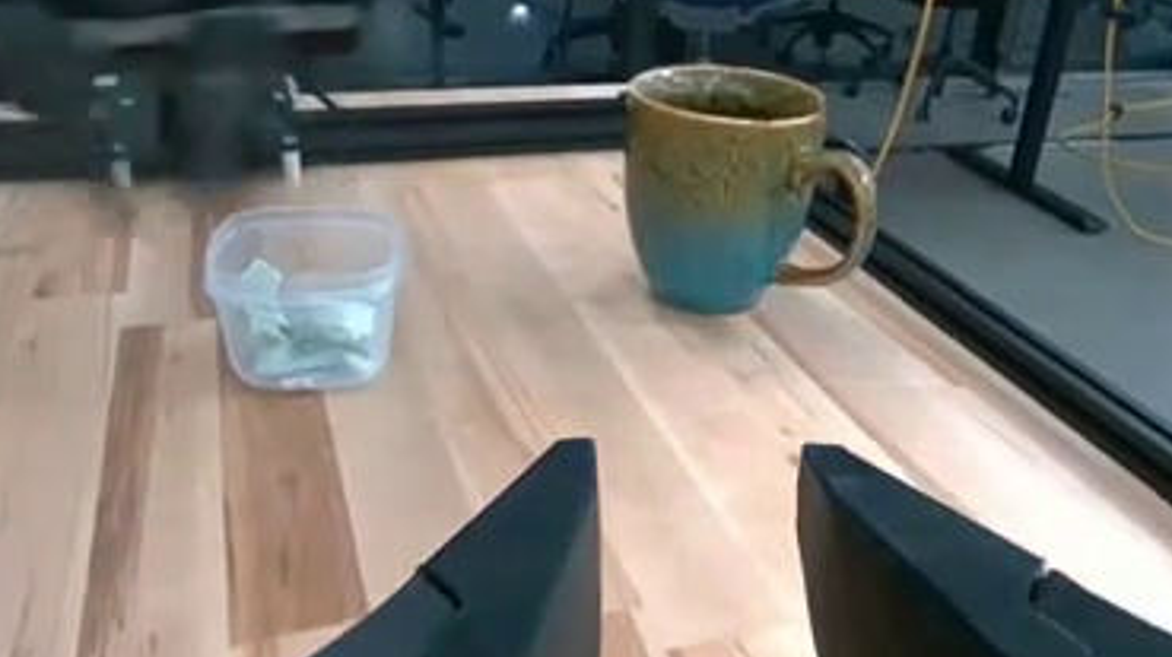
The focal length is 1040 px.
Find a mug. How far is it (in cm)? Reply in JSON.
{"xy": [728, 160], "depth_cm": 48.9}
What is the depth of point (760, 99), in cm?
54.8
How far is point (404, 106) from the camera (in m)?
0.789
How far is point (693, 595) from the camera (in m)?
0.356
